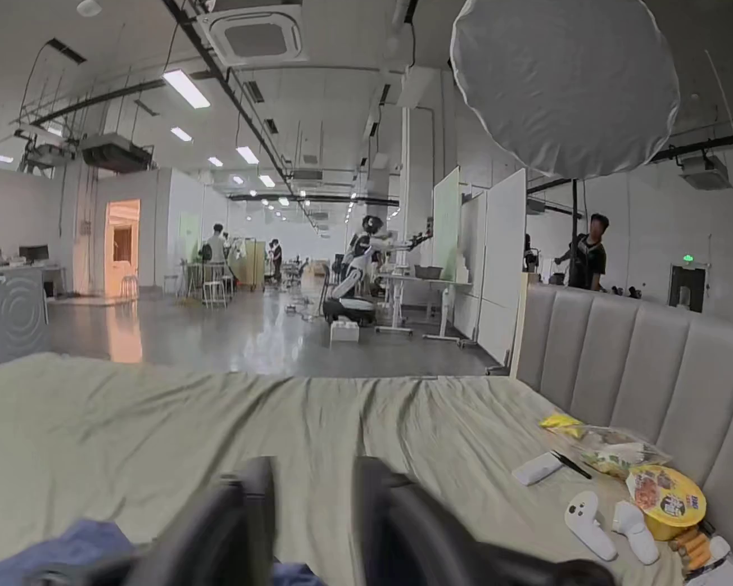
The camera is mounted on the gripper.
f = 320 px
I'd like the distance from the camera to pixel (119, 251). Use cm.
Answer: The camera is separated from pixel (119, 251) by 604.3 cm.
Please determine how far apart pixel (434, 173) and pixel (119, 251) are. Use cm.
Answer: The Euclidean distance from pixel (434, 173) to pixel (119, 251) measures 728.3 cm.
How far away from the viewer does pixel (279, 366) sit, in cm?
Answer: The range from the camera to pixel (279, 366) is 270.5 cm.
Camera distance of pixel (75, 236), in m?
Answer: From the lens, pixel (75, 236) is about 5.029 m away.
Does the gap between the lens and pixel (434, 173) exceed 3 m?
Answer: yes
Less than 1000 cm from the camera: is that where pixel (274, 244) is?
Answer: yes
